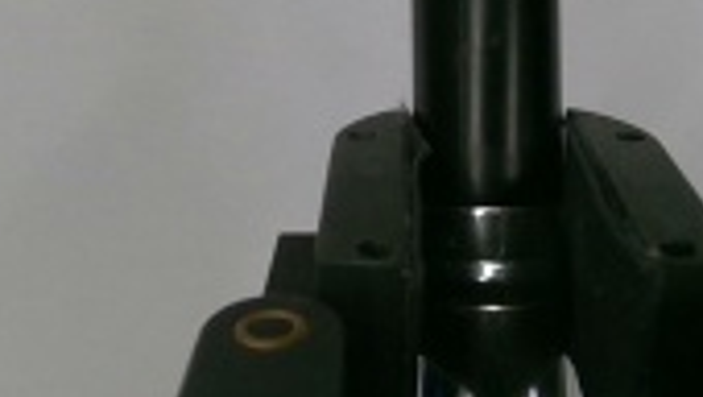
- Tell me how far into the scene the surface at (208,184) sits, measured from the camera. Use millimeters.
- It's roughly 200 millimeters from the lens.
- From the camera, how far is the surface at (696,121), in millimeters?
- 183 millimeters, roughly.
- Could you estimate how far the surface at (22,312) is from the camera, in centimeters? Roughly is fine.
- Somewhere near 21 centimeters.
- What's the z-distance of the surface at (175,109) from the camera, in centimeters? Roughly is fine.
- The depth is 20 centimeters.
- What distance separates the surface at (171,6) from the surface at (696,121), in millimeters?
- Somewhere around 118 millimeters.
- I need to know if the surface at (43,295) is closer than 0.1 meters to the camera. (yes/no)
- no
